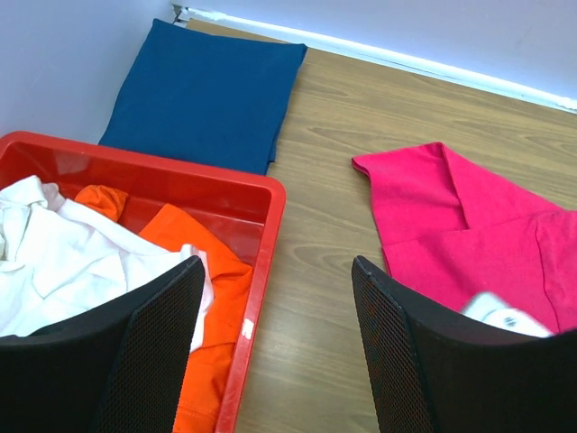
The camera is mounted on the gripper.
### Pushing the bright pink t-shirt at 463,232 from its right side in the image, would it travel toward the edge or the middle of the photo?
The middle

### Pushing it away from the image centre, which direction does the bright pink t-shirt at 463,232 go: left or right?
Right

